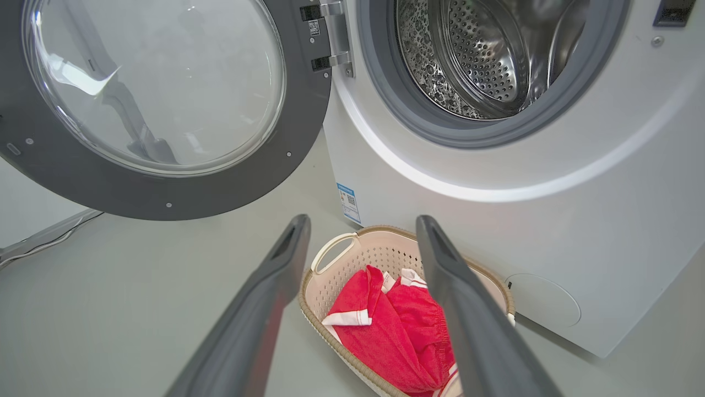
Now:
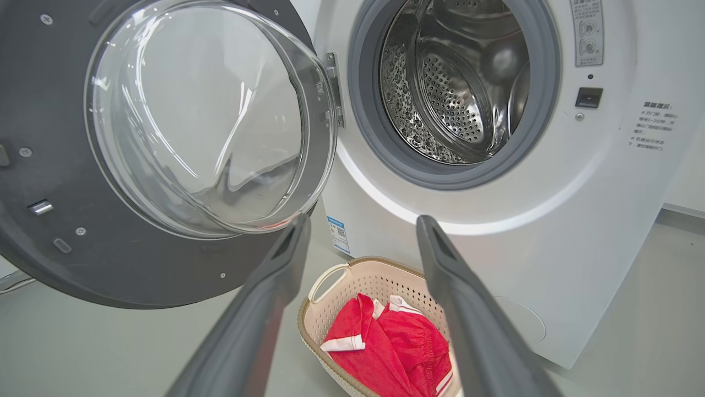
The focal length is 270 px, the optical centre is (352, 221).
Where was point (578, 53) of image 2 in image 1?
out of view
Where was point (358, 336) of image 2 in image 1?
[364, 311]
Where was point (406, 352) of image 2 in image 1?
[417, 330]
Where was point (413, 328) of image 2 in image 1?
[426, 305]
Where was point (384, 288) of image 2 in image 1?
[395, 260]
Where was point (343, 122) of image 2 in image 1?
[352, 71]
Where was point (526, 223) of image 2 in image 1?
[567, 188]
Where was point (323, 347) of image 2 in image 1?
[325, 321]
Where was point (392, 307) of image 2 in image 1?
[403, 282]
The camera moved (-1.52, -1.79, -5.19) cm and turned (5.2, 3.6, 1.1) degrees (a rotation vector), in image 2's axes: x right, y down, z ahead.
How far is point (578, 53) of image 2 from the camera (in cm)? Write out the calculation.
In image 1: out of view, so can't triangulate
Depth by eye ≈ 27.3 cm
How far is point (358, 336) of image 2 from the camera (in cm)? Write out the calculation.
In image 1: (364, 311)
Lens distortion: small
Without the rotation = (364, 311) rotated by (-5.2, -3.6, -1.1) degrees = (349, 339)
Shift in x = 349 - 358 = -9 px, too small to triangulate
Depth by eye ≈ 47.1 cm
